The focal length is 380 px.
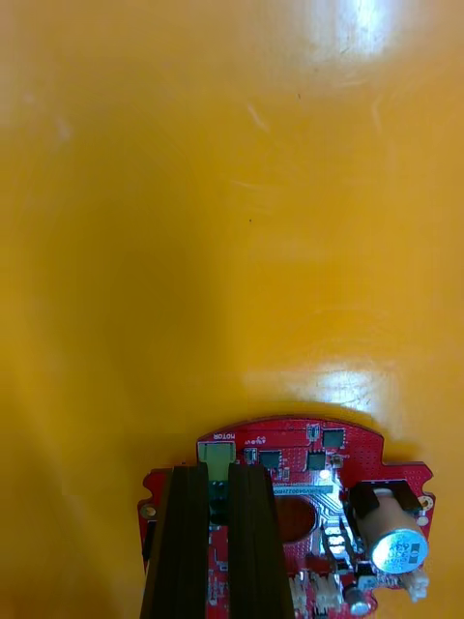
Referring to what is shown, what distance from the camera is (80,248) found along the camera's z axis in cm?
8.7

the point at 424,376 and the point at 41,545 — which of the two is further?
the point at 41,545

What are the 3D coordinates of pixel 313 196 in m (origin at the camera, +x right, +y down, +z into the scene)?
(0.019, -0.022, 0.081)

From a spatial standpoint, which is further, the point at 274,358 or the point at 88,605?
the point at 88,605

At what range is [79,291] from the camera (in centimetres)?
9.1

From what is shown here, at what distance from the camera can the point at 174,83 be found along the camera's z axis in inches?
2.87

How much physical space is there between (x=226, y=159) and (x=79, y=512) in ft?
0.39

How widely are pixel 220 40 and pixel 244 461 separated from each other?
10.0cm

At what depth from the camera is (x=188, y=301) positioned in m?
0.09

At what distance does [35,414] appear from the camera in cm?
10.7

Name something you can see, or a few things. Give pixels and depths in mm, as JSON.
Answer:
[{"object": "board", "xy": [319, 485], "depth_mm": 108}]

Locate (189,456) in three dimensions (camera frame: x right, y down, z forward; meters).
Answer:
(-0.010, 0.046, 0.113)

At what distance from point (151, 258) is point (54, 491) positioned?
0.09 metres

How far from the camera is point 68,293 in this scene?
0.301 feet

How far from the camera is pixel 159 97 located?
0.07m

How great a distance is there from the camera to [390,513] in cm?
10.0

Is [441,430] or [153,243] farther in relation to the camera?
[441,430]

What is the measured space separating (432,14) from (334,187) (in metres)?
0.03
